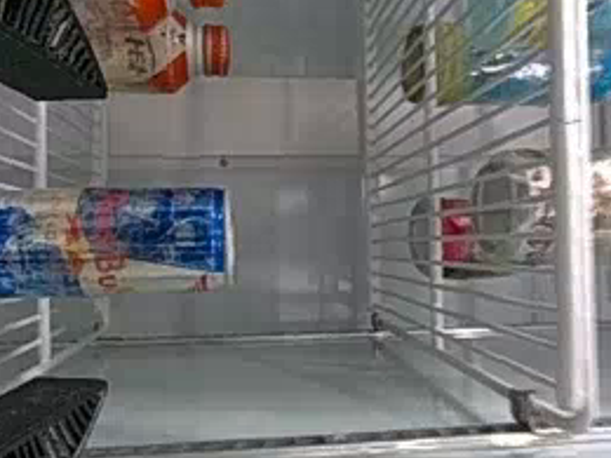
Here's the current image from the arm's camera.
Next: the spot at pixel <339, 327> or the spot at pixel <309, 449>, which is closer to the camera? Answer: the spot at pixel <309, 449>
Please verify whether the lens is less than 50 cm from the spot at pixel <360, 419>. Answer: yes
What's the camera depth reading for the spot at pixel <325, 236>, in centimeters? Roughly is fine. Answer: ~55 cm
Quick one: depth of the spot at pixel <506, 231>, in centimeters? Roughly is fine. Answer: ~28 cm
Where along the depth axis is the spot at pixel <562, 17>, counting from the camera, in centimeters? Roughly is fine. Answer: ~22 cm
